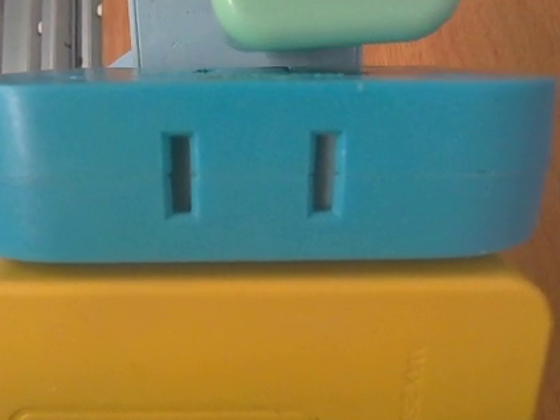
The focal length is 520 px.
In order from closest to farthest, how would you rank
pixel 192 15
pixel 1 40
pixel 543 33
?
1. pixel 192 15
2. pixel 543 33
3. pixel 1 40

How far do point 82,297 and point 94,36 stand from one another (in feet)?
0.99

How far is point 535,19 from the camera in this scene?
245mm

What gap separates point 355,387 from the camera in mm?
52

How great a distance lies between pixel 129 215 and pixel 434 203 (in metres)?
0.03

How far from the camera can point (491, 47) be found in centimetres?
24.8

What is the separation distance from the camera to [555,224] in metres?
0.23

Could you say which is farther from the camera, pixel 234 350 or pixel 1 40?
pixel 1 40

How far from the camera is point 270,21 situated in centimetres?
5.0

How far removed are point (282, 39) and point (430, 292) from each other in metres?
0.03

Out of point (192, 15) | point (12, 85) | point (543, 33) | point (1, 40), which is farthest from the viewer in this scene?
point (1, 40)

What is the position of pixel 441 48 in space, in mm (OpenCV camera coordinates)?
(77, -78, 254)

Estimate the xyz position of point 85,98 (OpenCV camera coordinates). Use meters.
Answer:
(-0.016, -0.009, 0.043)

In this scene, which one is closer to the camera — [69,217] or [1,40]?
[69,217]

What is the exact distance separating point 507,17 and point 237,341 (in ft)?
0.82

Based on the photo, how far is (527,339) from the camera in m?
0.05

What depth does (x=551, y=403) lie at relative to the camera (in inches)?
8.45

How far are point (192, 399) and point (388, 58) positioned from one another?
0.24 m

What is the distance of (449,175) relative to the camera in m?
0.05

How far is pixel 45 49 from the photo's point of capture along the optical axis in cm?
31.5

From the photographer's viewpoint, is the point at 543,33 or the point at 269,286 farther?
the point at 543,33

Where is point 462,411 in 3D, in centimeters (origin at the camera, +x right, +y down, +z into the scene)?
(1.9, 2.1, 5.4)

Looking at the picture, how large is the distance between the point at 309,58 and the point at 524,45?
0.663ft
